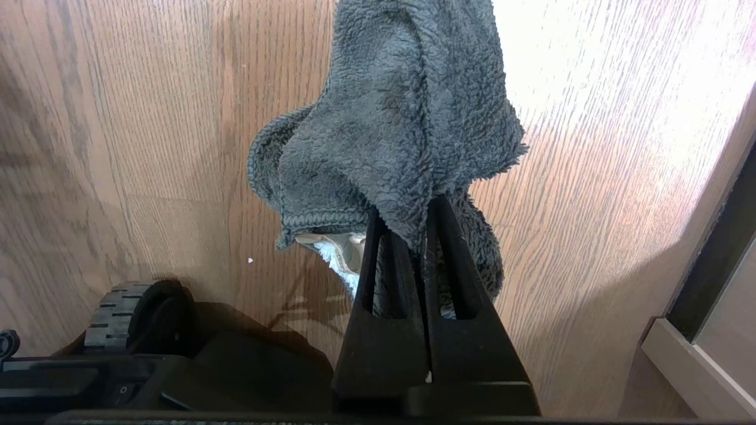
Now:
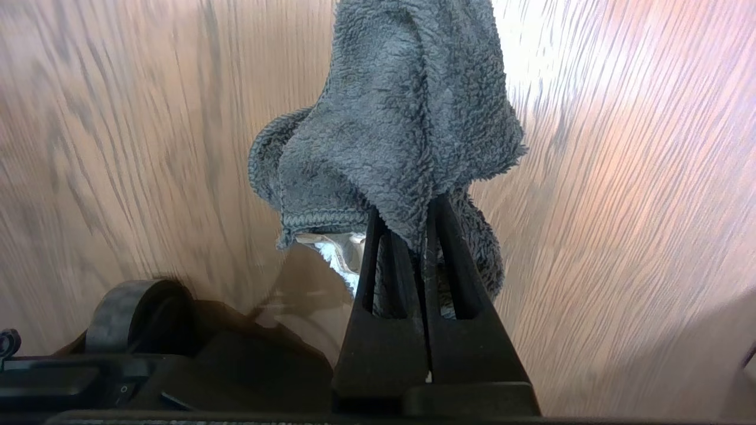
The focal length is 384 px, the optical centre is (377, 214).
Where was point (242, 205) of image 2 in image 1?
[115, 175]
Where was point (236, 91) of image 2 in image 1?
[92, 54]
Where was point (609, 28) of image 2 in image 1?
out of view
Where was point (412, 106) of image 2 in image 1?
moved
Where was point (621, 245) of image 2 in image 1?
[503, 219]
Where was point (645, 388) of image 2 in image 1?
[547, 370]
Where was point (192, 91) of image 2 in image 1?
[47, 54]
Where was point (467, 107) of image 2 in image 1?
moved
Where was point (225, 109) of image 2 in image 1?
[83, 73]
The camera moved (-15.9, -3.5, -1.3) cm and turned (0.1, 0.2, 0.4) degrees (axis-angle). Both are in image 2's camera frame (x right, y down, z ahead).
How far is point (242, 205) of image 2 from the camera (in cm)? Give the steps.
Same point in image 1: (115, 175)
Lens distortion: small
Corrected for the turn = (115, 175) rotated by (-0.1, -0.2, -0.4) degrees = (113, 177)
Disparity in x = 113 - 242 = -129 px
Pixels from centre = 113 - 377 = -264 px
Depth = (focal length * move right - pixels from centre * move ahead) / disparity = (384 * (-15.9) - (-264) * (-1.3)) / (-129) = (-6105.6 - 343.2) / (-129) = -6448.8 / (-129) = 50.0 cm
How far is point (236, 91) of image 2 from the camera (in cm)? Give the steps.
Same point in image 1: (92, 54)
Lens distortion: small
Corrected for the turn = (92, 54) rotated by (-0.1, -0.2, -0.4) degrees = (89, 56)
Disparity in x = 89 - 236 = -147 px
Pixels from centre = 89 - 377 = -288 px
Depth = (focal length * move right - pixels from centre * move ahead) / disparity = (384 * (-15.9) - (-288) * (-1.3)) / (-147) = (-6105.6 - 374.4) / (-147) = -6480 / (-147) = 44.1 cm
